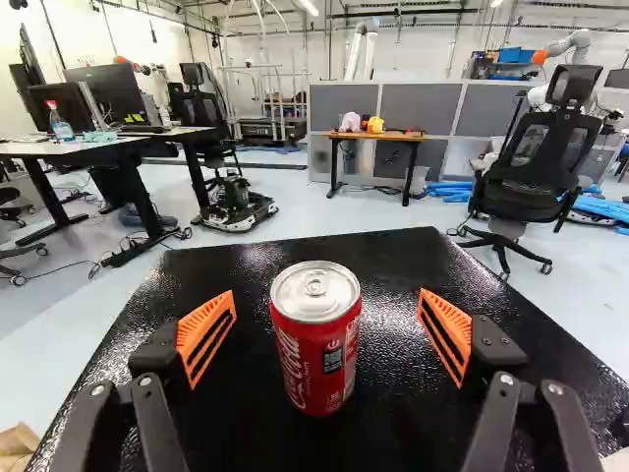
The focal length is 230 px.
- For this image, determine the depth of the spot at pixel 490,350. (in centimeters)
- 11.7 cm
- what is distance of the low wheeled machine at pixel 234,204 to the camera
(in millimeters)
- 2106 mm
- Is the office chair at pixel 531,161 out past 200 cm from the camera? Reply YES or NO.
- NO
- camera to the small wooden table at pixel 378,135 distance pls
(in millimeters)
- 2313 mm
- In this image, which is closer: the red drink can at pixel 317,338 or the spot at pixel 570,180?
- the red drink can at pixel 317,338
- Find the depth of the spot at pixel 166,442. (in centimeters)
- 8.2 cm
